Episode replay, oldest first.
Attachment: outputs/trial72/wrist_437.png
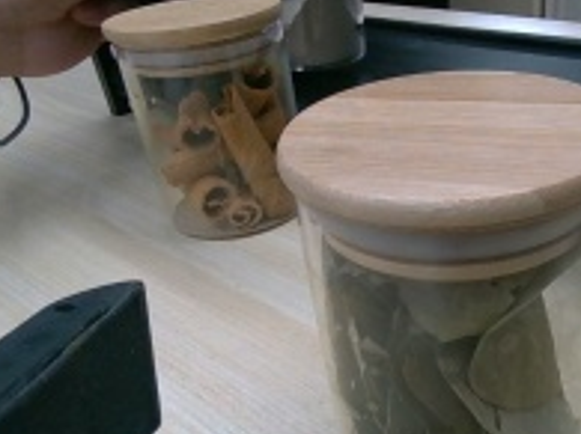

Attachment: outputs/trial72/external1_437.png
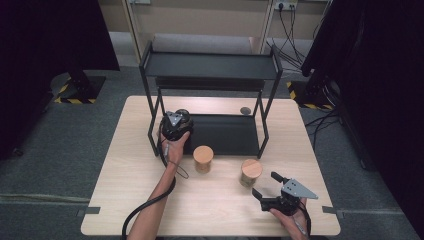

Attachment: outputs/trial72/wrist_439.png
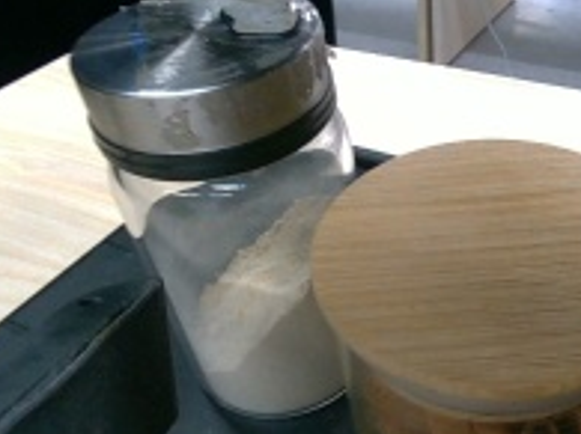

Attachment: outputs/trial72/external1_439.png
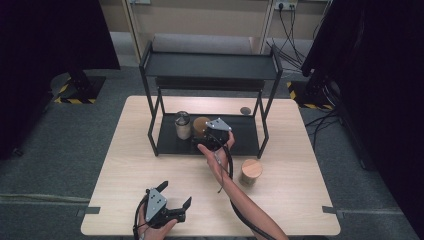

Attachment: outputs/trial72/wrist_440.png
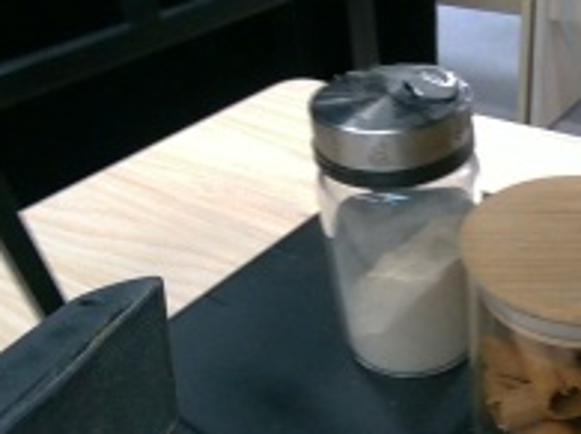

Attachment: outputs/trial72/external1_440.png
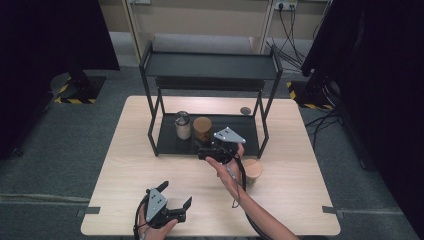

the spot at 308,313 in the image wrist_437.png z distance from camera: 8.6in
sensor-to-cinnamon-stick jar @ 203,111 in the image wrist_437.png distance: 9.7in
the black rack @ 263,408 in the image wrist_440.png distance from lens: 9.7in
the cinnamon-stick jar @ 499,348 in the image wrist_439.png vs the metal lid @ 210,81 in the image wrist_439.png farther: the metal lid
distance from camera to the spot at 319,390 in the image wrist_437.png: 7.3in
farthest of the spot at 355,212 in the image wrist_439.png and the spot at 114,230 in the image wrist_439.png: the spot at 114,230 in the image wrist_439.png
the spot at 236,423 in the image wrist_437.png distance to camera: 7.1in
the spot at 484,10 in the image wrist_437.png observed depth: 74.2in
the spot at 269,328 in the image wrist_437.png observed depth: 8.5in
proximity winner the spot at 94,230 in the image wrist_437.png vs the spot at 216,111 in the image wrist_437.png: the spot at 216,111 in the image wrist_437.png
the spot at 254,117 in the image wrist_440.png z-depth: 20.3in
